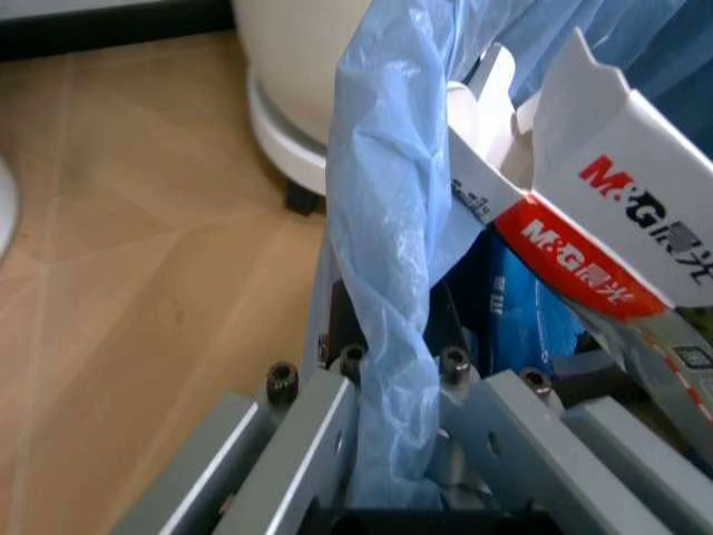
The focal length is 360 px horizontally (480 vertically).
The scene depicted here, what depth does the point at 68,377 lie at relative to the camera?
1.602 feet

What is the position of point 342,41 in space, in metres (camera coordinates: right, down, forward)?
(-0.012, -0.190, 0.398)

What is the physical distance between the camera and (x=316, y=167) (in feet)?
1.76

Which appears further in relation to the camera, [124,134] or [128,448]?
[124,134]

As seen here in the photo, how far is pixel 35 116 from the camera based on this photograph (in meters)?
0.69

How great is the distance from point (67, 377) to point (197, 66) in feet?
1.78

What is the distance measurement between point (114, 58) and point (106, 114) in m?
0.14

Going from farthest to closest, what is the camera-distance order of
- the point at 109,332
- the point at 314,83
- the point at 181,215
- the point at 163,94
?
1. the point at 163,94
2. the point at 181,215
3. the point at 109,332
4. the point at 314,83

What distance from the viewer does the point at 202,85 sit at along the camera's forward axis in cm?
76.6

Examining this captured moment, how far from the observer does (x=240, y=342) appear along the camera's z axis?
52.7cm

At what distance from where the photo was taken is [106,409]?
1.555ft

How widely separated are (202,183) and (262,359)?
290 mm

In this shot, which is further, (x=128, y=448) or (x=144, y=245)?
(x=144, y=245)

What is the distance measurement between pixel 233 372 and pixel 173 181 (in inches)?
12.23

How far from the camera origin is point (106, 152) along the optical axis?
66.7 cm

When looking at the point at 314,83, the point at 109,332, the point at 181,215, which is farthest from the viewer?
the point at 181,215

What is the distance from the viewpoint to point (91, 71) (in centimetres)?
75.9

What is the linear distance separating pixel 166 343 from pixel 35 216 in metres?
0.31

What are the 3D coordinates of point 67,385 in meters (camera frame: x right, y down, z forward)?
(-0.387, 0.117, 0.483)

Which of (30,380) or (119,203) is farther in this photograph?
(119,203)

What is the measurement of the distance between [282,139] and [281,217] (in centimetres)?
11.4

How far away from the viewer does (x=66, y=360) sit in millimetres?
497

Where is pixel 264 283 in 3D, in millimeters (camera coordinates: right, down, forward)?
(-141, 16, 572)
